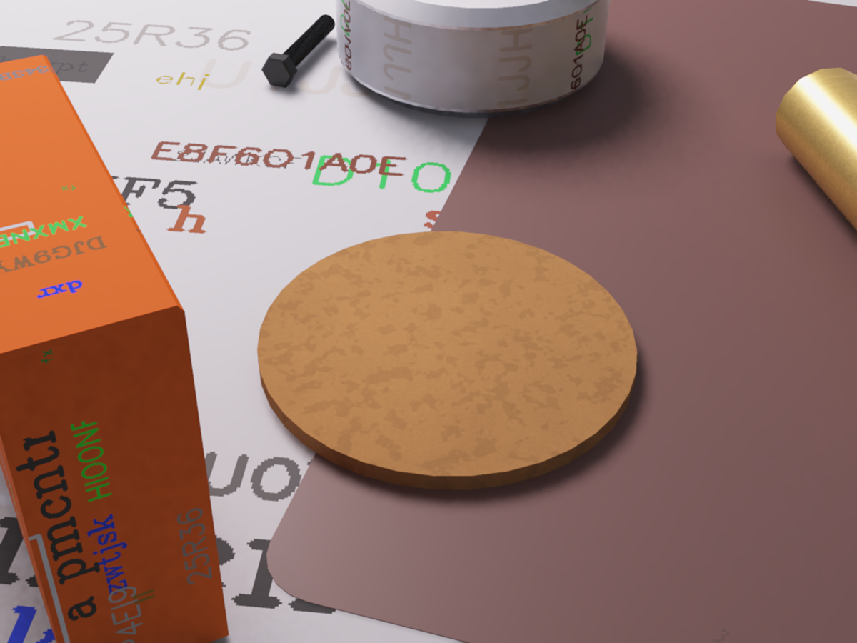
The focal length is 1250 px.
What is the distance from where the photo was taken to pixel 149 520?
7.85 inches

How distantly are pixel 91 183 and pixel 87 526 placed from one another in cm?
5.5

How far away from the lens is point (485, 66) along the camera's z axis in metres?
0.357

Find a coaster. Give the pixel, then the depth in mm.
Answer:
[446, 360], 280 mm

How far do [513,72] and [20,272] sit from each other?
206 millimetres

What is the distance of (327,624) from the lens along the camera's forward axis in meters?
0.228

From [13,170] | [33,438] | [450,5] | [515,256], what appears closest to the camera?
[33,438]

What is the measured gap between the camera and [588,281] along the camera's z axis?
30.3 cm

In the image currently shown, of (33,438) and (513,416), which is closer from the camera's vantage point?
(33,438)

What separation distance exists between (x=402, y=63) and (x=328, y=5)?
0.267 ft

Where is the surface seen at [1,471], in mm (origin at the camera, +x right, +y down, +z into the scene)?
(-88, 31, 257)

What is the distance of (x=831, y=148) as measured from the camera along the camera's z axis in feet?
1.065

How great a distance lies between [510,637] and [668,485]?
51 mm

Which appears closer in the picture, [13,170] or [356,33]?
[13,170]

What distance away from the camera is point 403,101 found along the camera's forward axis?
0.370 meters

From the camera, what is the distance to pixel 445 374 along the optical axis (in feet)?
0.906

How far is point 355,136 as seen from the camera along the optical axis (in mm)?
363

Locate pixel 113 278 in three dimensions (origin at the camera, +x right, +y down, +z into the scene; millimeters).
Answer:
(-46, -6, 183)
